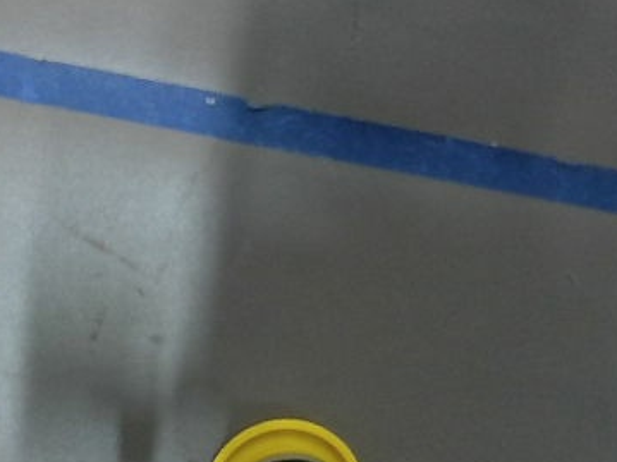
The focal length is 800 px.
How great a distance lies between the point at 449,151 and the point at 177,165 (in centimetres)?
6.3

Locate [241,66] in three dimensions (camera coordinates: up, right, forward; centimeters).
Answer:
(3.7, -1.5, 18.4)

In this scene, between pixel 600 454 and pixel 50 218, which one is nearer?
pixel 50 218

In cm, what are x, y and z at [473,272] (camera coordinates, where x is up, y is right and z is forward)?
(-1.0, 3.9, 19.5)

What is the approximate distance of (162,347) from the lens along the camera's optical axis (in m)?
0.19

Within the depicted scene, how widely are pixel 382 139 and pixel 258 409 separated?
0.232ft

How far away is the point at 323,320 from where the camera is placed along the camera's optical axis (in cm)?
19.2

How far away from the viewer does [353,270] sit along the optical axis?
0.19 meters

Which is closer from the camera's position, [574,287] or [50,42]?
[50,42]

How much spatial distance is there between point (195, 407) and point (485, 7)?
0.12 meters

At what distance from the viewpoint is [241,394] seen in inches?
7.50

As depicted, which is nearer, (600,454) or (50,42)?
(50,42)

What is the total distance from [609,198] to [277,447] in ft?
0.32

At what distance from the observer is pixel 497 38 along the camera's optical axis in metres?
0.19

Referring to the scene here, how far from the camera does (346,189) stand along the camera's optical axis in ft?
0.62

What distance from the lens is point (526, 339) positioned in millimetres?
198

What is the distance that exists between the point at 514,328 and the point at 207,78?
95 millimetres

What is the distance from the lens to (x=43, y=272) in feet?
0.60

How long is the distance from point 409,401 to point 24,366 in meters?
0.09

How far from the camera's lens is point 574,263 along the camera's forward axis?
0.20 meters

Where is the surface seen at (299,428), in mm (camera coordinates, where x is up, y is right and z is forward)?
(-48, -2, 191)
